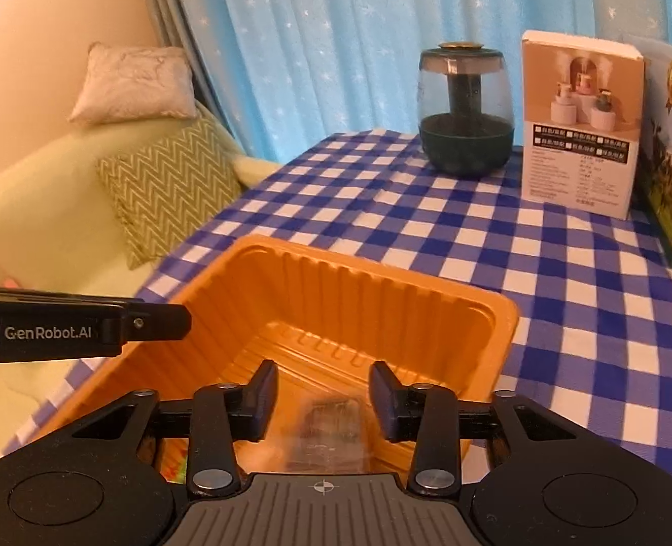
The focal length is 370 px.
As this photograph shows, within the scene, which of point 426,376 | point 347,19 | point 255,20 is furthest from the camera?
point 255,20

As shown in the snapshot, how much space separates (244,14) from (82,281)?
979mm

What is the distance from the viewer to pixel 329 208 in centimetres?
43.9

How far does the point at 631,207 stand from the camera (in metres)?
0.338

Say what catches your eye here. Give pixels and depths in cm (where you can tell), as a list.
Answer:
- clear snack packet (329,435)
- orange tray (365,268): 24.2 cm

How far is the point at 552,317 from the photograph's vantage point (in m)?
0.256

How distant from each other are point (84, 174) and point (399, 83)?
952 mm

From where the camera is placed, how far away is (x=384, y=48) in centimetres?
72.9

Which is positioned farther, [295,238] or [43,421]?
[295,238]

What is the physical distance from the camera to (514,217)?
0.367 metres

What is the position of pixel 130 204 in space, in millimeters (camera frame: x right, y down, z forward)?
(-604, -206, 995)

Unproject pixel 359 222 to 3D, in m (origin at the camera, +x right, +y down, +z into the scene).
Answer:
(0.026, -0.054, 0.405)

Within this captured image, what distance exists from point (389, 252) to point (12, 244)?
1.157m

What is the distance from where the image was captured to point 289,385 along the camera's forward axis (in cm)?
25.8

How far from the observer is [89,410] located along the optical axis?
0.636ft

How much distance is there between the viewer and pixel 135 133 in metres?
1.036

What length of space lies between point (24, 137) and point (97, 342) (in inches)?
55.97
